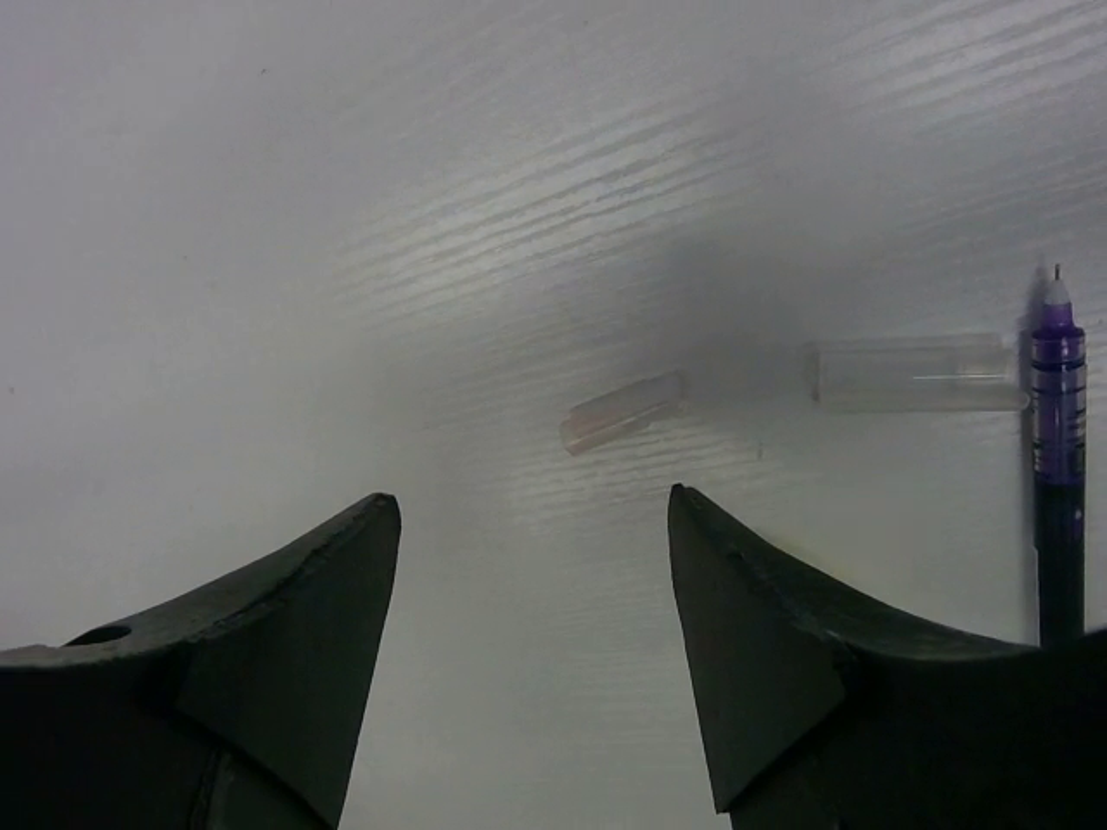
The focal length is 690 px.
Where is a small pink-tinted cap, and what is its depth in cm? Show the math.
Position in the image: (623, 410)
Edge pixels: (561, 436), (688, 385)
Apparent size = sqrt((688 - 561)**2 + (436 - 385)**2) = 137 px
Actual size ~ 3.8 cm
Distance from the camera = focal length * actual size / apparent size = 690 * 3.8 / 137 = 19.1 cm
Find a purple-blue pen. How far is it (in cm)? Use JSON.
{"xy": [1055, 466], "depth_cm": 15.0}
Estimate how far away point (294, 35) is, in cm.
17.8
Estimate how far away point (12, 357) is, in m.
0.261
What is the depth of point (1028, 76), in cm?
13.1
